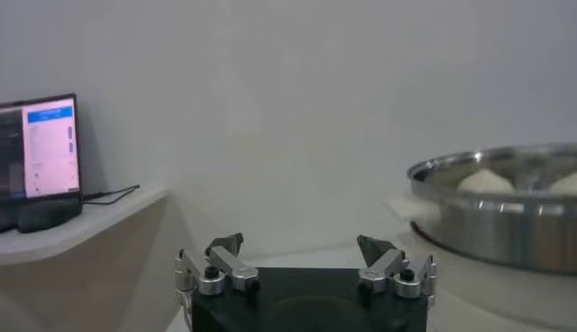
how far between the steamer at [505, 221] and point [343, 19] Answer: 52 centimeters
distance from camera to point [480, 42]? Answer: 63 centimeters
Guess how far point [51, 136] is from the lens. Answer: 68 centimeters
Report the depth value at the steamer at [505, 221]. Answer: 28 centimeters
In this picture, how far from the camera is point [453, 283]? Answer: 34 centimeters
the camera and point [483, 71] less than 100 centimeters apart? True or false? Answer: true
